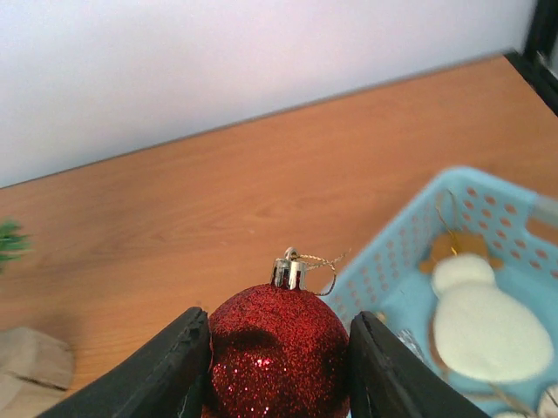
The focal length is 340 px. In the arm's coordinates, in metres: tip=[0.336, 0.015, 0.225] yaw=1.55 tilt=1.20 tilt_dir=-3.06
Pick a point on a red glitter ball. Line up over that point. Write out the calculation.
Red glitter ball: pixel (280, 365)
Going straight down, the gripper lands at: (283, 323)
Offset right in the image: about 0.002 m
Offset up in the image: about -0.014 m
Image right, in the arm's axes = (cos(yaw), sin(yaw)) = (cos(1.55), sin(1.55)) = (0.021, 1.000)
Image up, in the arm's axes = (-sin(yaw), cos(yaw)) = (-1.000, 0.021)
Move = offset right * image right + offset up * image up = 0.002 * (0.021, 1.000) + (-0.014) * (-1.000, 0.021) = (0.014, 0.002) m
Goal = tip + move = (0.336, 0.015) + (0.014, 0.002) = (0.350, 0.017) m
Length of the move = sqrt(0.014^2 + 0.002^2) = 0.014 m
Already lined up (within 0.02 m)? 0.014 < 0.02, so yes
